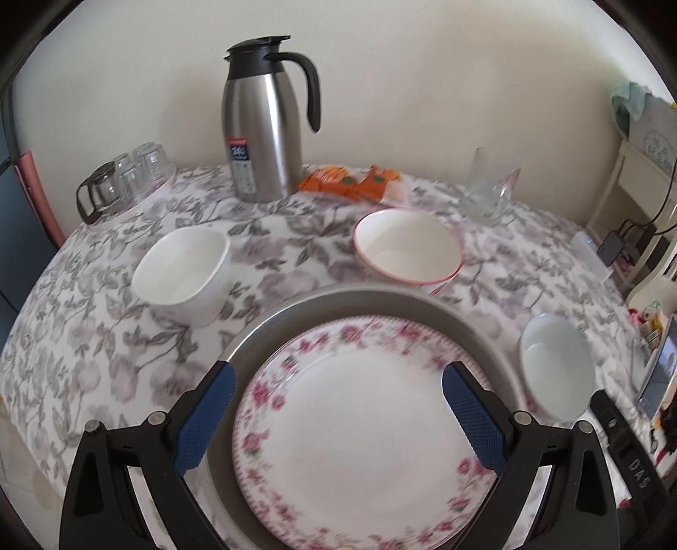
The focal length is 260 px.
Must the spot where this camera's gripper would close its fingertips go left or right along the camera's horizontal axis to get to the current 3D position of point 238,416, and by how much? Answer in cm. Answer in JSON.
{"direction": "left", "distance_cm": 6.4}

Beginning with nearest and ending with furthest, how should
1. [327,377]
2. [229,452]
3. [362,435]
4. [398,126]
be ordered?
[229,452], [362,435], [327,377], [398,126]

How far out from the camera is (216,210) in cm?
39.2

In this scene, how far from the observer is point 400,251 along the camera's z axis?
1.036 ft

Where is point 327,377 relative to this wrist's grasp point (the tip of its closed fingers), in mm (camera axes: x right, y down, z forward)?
(-7, 32, 62)

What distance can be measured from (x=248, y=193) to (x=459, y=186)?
1.331 ft

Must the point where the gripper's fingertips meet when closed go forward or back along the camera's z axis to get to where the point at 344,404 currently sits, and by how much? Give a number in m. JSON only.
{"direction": "forward", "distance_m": 0.054}

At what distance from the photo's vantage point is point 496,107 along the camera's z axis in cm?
34.4

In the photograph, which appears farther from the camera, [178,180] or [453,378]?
[178,180]

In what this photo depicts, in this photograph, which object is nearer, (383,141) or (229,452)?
(229,452)

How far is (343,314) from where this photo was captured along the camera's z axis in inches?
8.34

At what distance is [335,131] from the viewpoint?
45.9 centimetres

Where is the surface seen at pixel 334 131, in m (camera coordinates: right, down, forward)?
(-0.007, -0.326, 0.459)

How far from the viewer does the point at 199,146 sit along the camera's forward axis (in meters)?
0.501

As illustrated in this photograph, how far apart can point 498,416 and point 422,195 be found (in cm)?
42.6

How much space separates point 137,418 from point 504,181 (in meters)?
0.554

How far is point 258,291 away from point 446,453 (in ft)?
0.811

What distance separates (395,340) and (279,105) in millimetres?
349

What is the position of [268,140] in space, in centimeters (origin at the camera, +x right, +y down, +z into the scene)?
(-10.2, -22.1, 32.7)

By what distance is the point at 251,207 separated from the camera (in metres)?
0.394

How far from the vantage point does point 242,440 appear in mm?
139

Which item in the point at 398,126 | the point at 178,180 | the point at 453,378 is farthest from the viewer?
the point at 178,180

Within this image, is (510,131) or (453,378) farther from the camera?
(510,131)

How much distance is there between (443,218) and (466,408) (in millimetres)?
357

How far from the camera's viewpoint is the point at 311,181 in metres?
0.375

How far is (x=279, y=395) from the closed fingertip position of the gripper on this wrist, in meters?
0.073

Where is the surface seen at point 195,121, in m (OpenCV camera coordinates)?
(-0.337, -0.402, 0.449)
